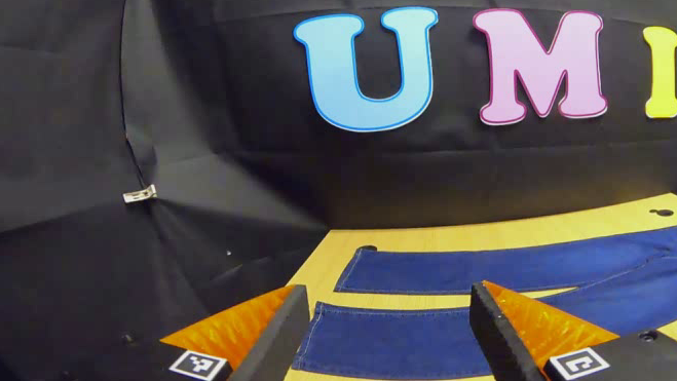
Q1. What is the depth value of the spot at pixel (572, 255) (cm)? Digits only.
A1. 61.4

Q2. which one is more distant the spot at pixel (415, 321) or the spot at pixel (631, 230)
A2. spot at pixel (631, 230)

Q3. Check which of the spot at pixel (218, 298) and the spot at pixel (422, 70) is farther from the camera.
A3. spot at pixel (218, 298)

